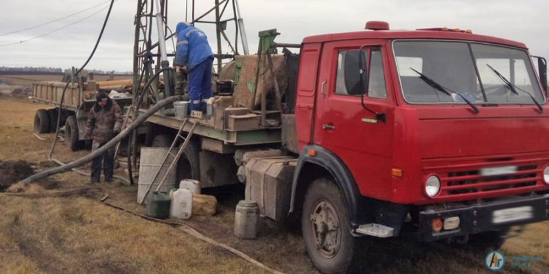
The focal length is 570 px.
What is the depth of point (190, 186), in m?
8.305
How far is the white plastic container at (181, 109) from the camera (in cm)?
860.2
